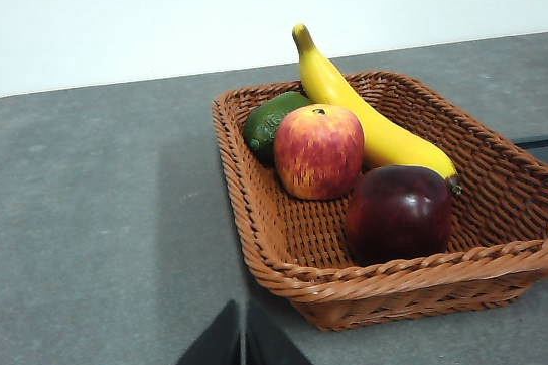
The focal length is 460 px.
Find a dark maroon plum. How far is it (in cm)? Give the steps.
Pixel: (399, 214)
Edge pixels: (346, 219), (451, 205)
Size in the image = √((451 - 346)² + (219 - 205)²) = 106 px
Actual size ≈ 6.1 cm
Depth = focal length × actual size / size in the image = 460 × 6.1 / 106 = 26.5 cm
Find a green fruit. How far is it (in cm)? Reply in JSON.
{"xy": [271, 123], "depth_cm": 38.7}
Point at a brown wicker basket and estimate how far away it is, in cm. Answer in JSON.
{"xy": [387, 287], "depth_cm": 21.0}
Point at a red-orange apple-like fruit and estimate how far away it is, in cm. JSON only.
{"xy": [318, 151], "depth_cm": 32.7}
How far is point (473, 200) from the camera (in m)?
0.32
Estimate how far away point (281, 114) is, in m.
0.39
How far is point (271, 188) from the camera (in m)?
0.38
